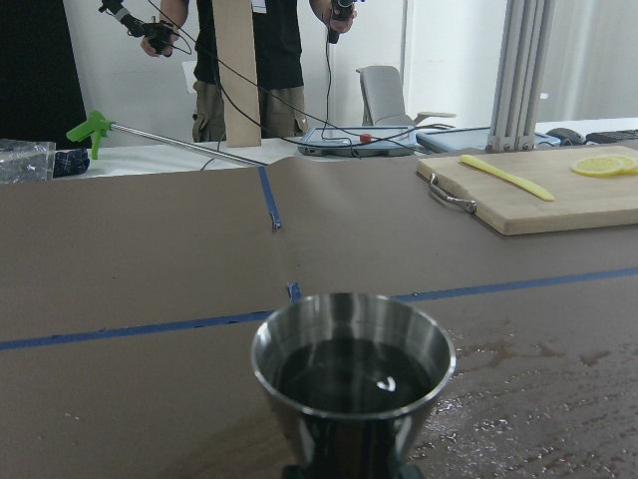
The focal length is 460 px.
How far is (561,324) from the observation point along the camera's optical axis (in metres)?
0.316

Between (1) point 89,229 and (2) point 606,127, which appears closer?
(1) point 89,229

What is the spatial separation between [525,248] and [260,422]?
0.297 metres

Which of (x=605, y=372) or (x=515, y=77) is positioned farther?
(x=515, y=77)

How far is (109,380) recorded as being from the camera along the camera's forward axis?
0.275 metres

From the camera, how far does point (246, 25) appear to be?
1.154 metres

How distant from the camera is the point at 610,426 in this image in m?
0.235

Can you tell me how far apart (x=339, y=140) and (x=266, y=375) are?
1.057 metres

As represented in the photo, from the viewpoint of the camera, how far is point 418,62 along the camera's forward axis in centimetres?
257.2

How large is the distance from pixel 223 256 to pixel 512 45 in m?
0.529

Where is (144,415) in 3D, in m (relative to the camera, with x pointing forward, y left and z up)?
(0.250, 0.095, -0.094)

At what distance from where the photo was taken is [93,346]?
0.306 meters

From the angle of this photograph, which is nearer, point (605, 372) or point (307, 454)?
point (307, 454)

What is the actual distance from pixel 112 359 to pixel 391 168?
0.485m

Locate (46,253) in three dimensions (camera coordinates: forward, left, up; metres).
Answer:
(0.436, 0.257, -0.011)

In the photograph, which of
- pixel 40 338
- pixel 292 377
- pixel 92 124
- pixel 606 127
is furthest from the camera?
pixel 606 127

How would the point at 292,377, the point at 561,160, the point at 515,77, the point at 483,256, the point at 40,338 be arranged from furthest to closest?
the point at 515,77 → the point at 561,160 → the point at 483,256 → the point at 40,338 → the point at 292,377

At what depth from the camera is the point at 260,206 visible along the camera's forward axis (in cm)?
54.2

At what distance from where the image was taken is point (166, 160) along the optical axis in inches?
45.82

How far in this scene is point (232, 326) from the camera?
0.322 meters

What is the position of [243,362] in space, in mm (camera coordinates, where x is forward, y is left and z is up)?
(287, 47, -75)

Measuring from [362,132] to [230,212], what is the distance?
2.714 feet

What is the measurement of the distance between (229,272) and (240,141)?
92.4 centimetres
